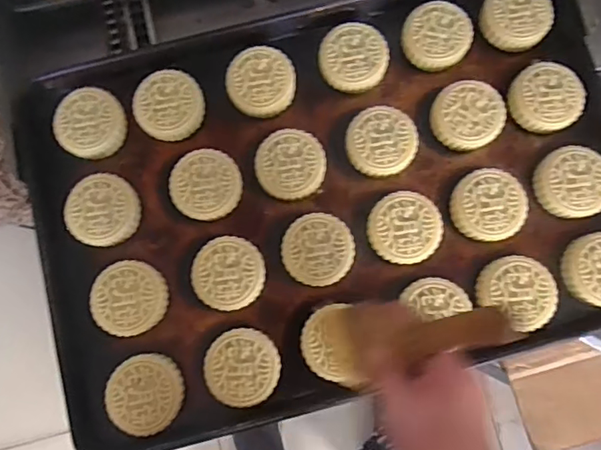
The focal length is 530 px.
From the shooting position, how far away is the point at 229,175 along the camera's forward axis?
0.534 meters

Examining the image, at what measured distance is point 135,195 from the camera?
54.0cm

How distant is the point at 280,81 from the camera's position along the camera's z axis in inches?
21.65

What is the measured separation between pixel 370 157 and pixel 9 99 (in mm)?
379

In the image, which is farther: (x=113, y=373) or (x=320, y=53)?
(x=320, y=53)

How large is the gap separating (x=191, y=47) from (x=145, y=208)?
183 millimetres

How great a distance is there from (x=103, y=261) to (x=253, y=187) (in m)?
0.170

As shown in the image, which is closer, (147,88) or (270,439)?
(147,88)

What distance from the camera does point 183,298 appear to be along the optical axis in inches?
21.43

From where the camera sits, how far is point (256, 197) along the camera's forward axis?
55.9cm

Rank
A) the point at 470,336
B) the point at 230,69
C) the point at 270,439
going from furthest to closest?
the point at 270,439, the point at 230,69, the point at 470,336

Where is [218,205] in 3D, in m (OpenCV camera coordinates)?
(-0.083, -0.020, 0.532)

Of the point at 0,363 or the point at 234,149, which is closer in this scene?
the point at 234,149

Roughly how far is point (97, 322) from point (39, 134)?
20.5cm

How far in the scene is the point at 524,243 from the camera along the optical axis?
542 mm

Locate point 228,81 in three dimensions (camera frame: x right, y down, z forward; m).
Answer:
(-0.076, -0.153, 0.551)

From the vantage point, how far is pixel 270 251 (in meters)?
0.553

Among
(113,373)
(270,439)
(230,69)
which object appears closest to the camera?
(113,373)

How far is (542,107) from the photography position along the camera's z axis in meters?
0.542

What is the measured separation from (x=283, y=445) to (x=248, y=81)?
0.886 meters

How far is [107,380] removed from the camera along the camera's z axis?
20.02 inches

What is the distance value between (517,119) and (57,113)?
19.11 inches

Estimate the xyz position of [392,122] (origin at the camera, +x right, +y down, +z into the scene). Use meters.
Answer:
(0.095, -0.106, 0.539)
